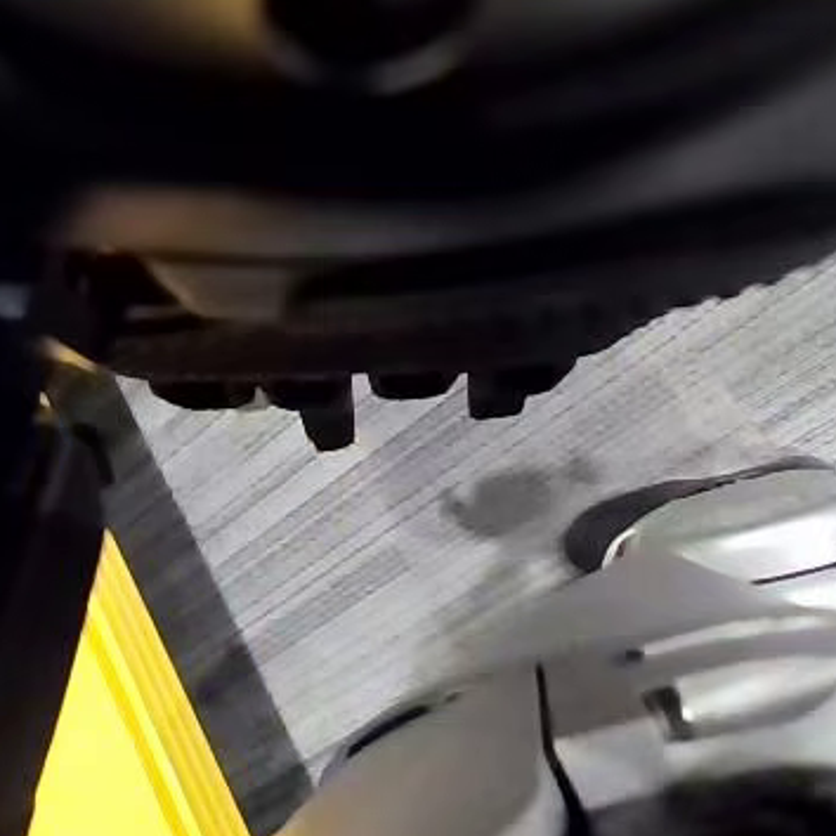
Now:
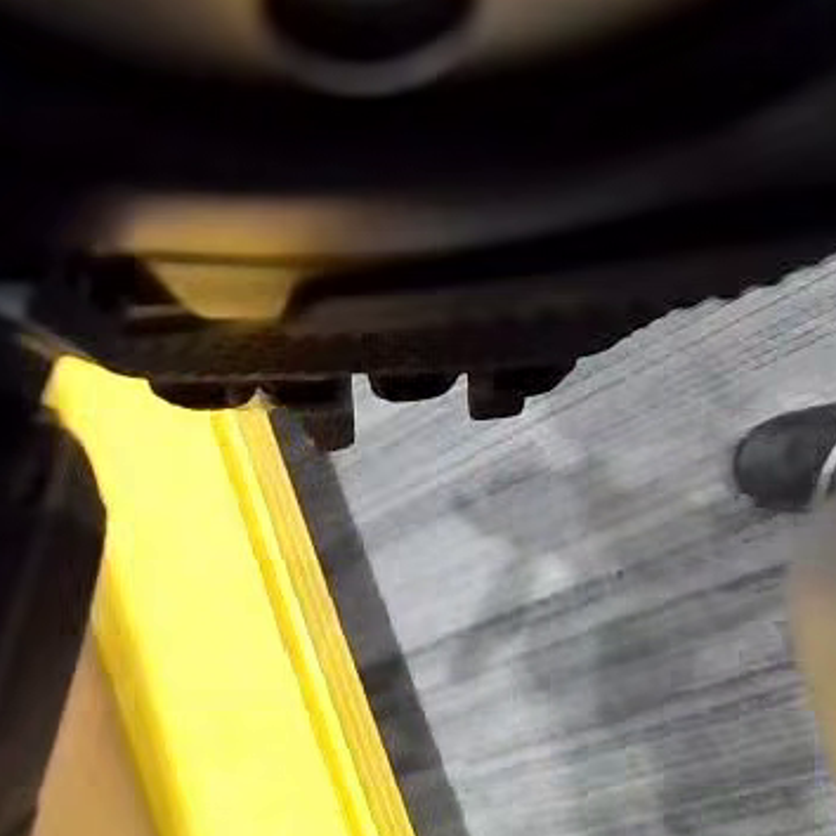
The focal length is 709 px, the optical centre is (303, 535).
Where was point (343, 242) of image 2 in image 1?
on the gripper
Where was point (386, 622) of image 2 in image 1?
[287, 726]
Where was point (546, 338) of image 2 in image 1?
on the gripper
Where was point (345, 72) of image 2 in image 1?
on the gripper
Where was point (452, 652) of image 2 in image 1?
hidden
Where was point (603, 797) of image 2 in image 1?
out of view
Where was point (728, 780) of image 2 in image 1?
out of view
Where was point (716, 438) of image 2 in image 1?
[542, 529]
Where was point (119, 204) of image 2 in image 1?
on the gripper
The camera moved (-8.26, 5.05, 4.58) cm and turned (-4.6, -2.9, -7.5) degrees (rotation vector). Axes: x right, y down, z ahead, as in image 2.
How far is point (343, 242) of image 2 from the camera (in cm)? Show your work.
Match in image 1: it moves with the camera, so can't triangulate
Estimated depth ≈ 5.3 cm
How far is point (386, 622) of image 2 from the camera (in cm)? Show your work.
Match in image 1: (287, 726)
Lens distortion: small
Corrected for the turn = (287, 726) rotated by (4.6, 2.9, 7.5) degrees = (302, 665)
Disparity in x = 302 - 386 = -84 px
Pixels from centre = 302 - 303 = -1 px
Depth = (focal length × move right - pixels from centre × move ahead) / disparity = (709 × (-8.26) - (-1) × 4.58) / (-84) = (-5856.34 - (-4.58)) / (-84) = -5851.76 / (-84) = 69.7 cm
